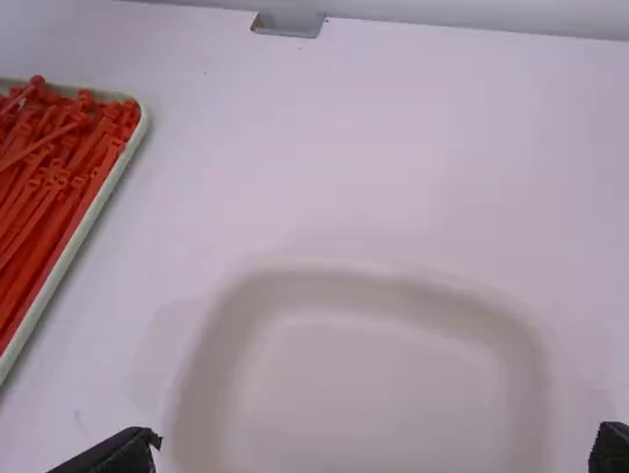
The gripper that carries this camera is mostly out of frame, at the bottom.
the small grey bracket located at (x=287, y=22) forward distance from tips along the gripper's axis (cm) = 42.5
Tool tip up/down in camera frame to the small grey bracket located at (x=287, y=22) = up
the small grey bracket located at (x=287, y=22) lateral displacement relative to the gripper (cm; count right as positive) = -8.4
